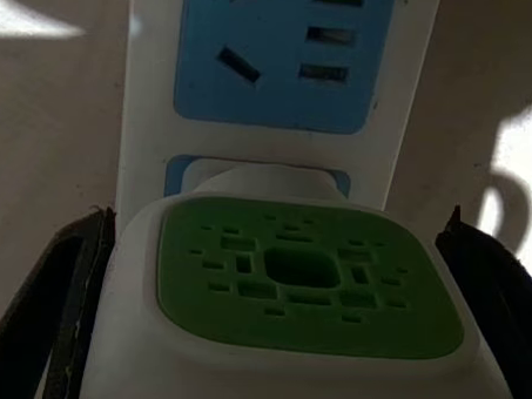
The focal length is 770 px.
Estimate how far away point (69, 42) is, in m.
0.168
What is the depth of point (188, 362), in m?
0.075
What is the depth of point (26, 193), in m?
0.187
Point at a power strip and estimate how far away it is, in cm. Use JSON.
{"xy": [281, 13], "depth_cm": 11.3}
